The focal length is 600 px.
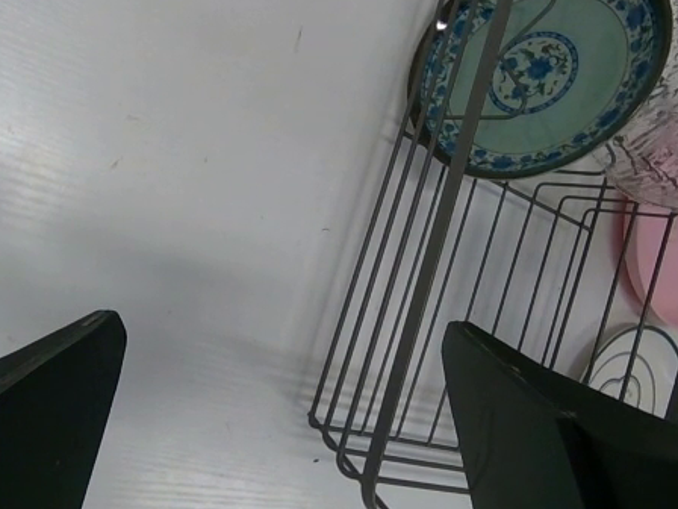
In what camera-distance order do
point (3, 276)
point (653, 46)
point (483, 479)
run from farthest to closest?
point (653, 46) → point (3, 276) → point (483, 479)

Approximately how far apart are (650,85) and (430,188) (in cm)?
15.1

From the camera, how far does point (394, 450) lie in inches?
16.90

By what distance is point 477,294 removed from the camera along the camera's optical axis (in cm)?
45.9

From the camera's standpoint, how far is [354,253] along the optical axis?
39.5 centimetres

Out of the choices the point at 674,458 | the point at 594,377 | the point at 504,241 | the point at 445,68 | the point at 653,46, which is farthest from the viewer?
the point at 594,377

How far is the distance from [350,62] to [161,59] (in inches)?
4.80

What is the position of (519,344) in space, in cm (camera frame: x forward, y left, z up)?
(48.8, -14.6, -7.3)

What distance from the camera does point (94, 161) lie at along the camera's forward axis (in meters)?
0.303

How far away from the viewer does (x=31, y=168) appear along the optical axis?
0.287 m

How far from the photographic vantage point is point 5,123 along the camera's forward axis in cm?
27.9

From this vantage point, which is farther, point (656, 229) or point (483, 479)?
point (656, 229)

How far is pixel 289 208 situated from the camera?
366 millimetres

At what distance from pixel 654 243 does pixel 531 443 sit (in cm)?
54.8

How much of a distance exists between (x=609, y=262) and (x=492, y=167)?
0.820ft

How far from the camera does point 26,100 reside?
28.3cm

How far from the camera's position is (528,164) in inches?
13.38

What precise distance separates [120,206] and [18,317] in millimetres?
76

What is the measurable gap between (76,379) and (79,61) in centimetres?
22.8

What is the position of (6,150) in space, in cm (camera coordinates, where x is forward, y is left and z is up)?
(28.0, 16.2, 5.1)

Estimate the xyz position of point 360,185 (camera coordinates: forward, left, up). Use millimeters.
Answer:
(392, -14, 45)

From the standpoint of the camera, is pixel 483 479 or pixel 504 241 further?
pixel 504 241

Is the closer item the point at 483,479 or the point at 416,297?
the point at 483,479
